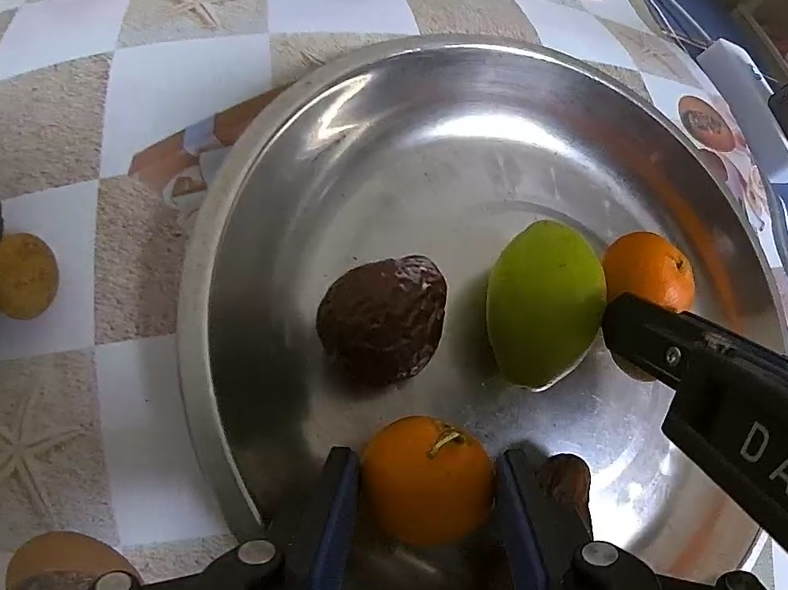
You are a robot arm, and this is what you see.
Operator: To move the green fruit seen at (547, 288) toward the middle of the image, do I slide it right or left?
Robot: left
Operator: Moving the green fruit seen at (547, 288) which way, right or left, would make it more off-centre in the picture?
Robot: right
